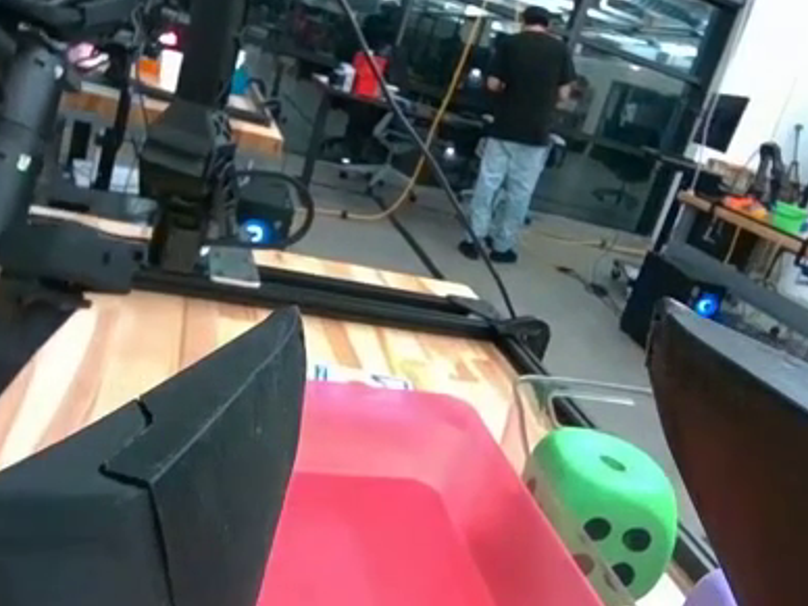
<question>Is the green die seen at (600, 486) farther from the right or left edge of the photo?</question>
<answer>left</answer>
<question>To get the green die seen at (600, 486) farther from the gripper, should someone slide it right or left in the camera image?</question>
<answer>right</answer>
